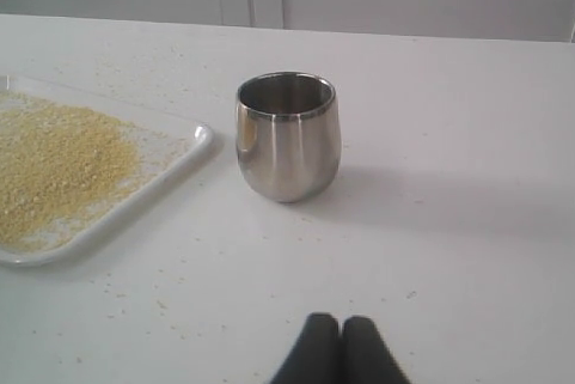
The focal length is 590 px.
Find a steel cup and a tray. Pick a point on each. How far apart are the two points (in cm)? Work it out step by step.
Steel cup: at (286, 138), depth ≈ 41.9 cm
Tray: at (139, 195), depth ≈ 45.9 cm
Gap across the image ≈ 12.4 cm
Depth gap = 45.9 - 41.9 = 4.0 cm
Distance = √(gap across the image² + depth gap²) = √(12.4² + 4.0²) = 13.0 cm
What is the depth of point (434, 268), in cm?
40.0
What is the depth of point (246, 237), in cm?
43.0
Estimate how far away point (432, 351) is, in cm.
34.1
